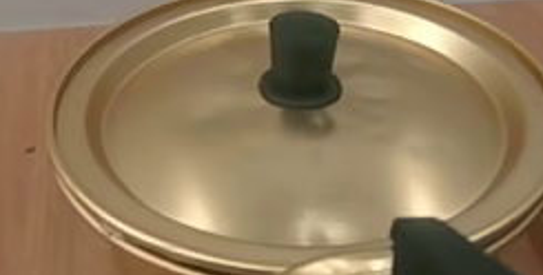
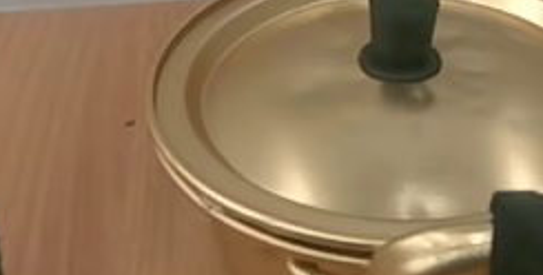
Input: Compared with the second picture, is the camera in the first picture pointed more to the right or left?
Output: Right
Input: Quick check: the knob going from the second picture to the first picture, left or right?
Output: Left
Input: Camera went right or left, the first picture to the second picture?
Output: Left
